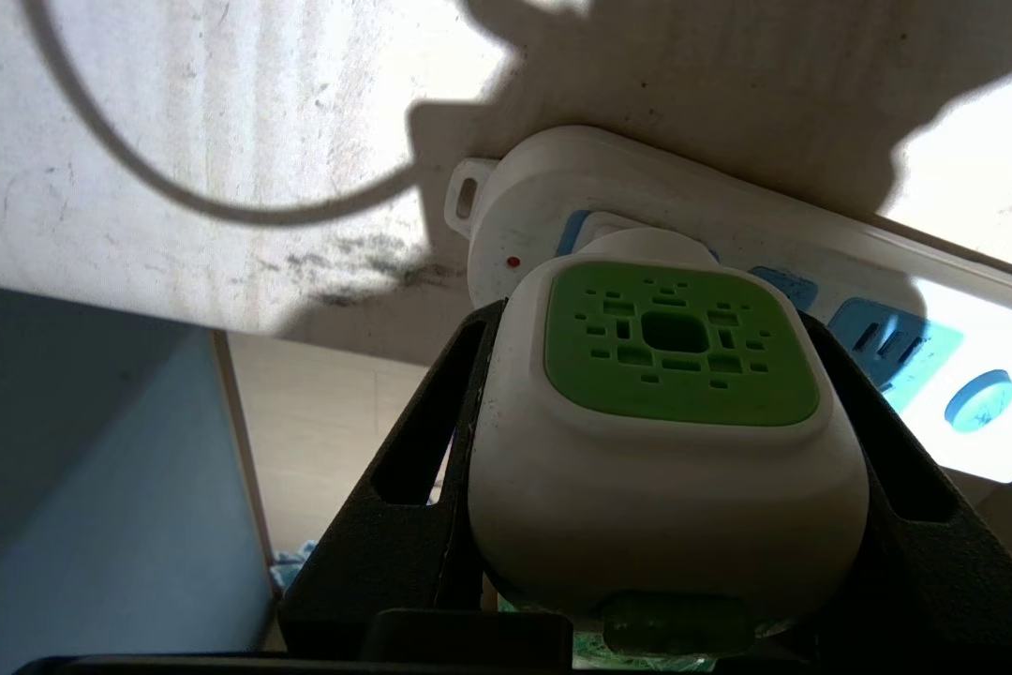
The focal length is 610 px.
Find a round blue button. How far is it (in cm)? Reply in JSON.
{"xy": [977, 404], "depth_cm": 16.1}
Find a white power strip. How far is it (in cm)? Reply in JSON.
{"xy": [1003, 359], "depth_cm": 15.4}
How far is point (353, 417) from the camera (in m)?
1.092
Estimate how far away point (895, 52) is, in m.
0.134
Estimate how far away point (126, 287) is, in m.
0.182
